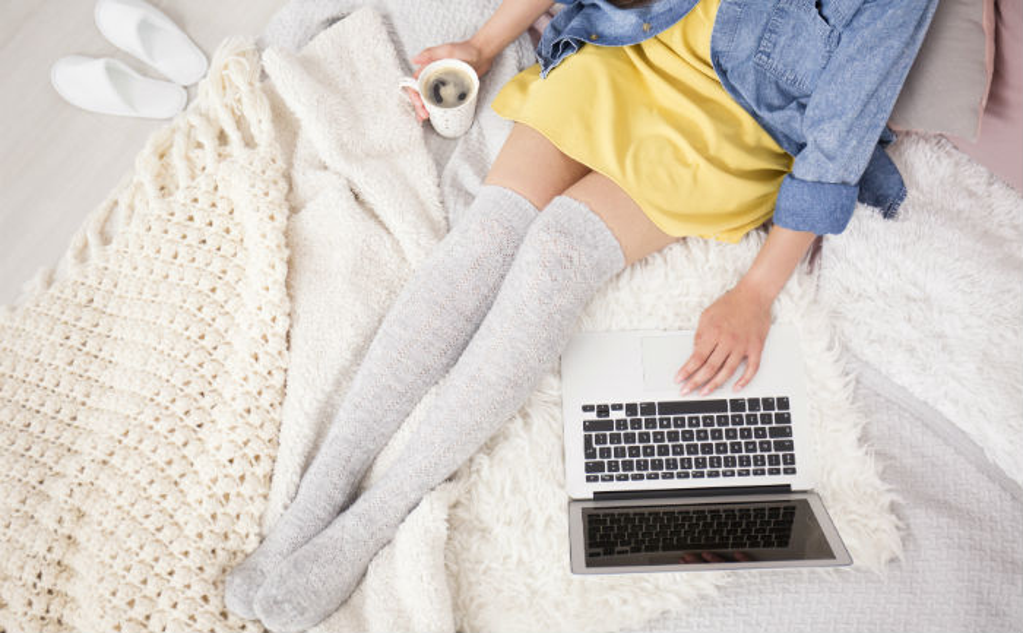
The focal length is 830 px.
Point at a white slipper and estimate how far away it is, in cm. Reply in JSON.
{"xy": [114, 88], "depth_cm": 130.5}
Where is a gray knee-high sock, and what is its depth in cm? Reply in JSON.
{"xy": [398, 372], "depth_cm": 105.7}
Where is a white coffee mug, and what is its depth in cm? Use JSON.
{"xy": [443, 114], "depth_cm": 119.2}
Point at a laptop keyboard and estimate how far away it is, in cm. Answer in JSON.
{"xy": [689, 439], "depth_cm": 107.3}
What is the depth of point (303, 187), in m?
1.230
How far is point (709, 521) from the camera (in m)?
1.027
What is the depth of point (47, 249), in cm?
128.3
